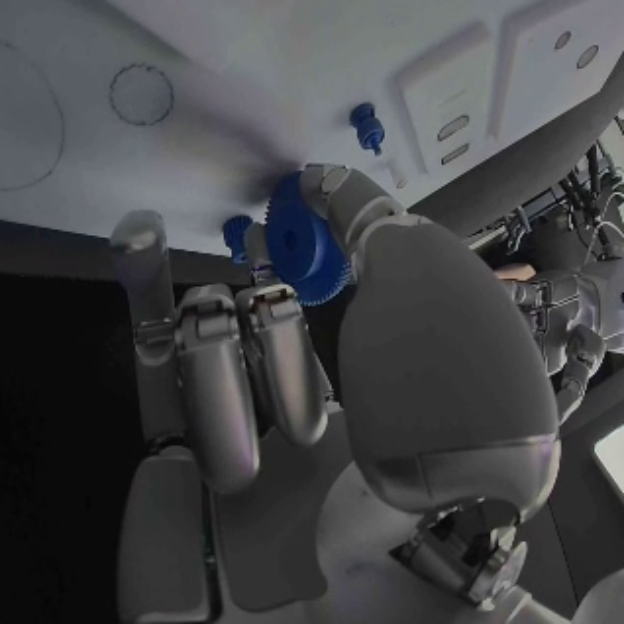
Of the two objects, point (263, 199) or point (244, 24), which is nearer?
point (244, 24)

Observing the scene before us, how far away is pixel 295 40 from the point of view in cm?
7.1

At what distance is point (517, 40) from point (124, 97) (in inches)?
7.03

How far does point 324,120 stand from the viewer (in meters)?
0.11

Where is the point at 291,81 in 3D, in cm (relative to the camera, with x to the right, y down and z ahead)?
(-1.0, -7.2, 8.8)

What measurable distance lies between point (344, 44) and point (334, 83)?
1.8cm

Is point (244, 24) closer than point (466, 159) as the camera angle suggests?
Yes

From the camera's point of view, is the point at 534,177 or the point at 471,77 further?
the point at 534,177

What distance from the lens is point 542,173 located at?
33.2 centimetres

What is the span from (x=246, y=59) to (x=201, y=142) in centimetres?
3.9

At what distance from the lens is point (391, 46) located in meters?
0.08

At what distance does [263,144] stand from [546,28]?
6.38 inches

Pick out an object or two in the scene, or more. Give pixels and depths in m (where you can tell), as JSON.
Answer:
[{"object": "small blue peg", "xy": [364, 128], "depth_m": 0.111}, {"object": "blue toothed gear", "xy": [301, 236]}]

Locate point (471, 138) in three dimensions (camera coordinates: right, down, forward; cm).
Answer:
(12.0, -10.2, 15.6)

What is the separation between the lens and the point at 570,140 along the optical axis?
239mm

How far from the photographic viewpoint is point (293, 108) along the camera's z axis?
102mm

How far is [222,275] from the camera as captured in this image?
0.25 metres

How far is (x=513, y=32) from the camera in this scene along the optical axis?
73mm
